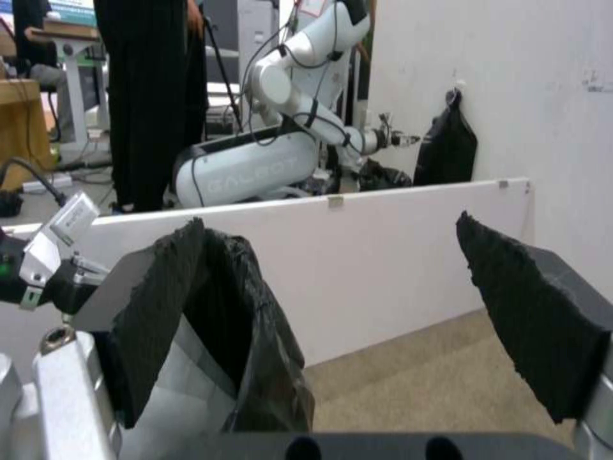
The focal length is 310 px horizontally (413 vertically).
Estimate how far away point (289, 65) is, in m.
0.974
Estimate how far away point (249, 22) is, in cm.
272.1
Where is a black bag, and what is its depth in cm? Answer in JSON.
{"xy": [447, 149], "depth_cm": 149.3}
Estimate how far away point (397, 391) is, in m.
0.892
